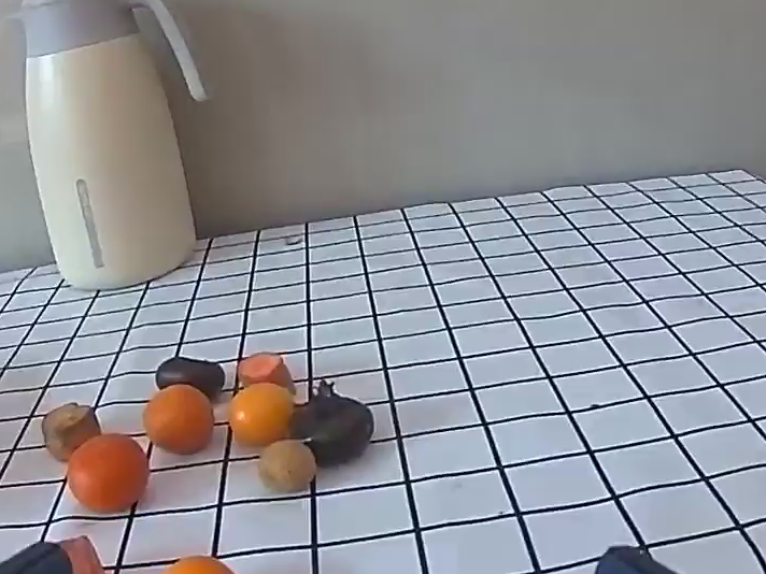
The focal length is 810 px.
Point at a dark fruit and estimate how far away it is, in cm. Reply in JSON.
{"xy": [335, 426], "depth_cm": 40.4}
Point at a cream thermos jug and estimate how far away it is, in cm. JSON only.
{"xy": [108, 163], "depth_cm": 63.2}
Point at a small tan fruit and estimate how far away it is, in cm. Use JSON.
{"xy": [287, 464], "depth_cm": 38.5}
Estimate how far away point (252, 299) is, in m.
0.62
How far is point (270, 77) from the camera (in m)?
0.72
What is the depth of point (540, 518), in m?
0.35
